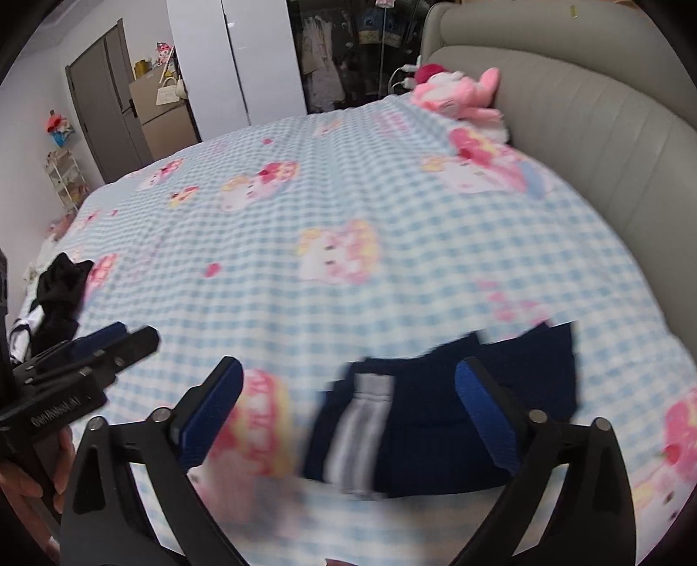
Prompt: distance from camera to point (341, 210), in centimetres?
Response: 45.5 cm.

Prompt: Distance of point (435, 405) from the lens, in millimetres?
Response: 200 mm.

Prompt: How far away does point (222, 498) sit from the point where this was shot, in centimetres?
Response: 18.9 cm.

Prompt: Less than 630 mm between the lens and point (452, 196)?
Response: Yes.

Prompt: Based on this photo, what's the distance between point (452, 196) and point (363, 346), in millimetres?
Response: 248 mm.

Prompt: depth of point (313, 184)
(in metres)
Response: 0.547 m.

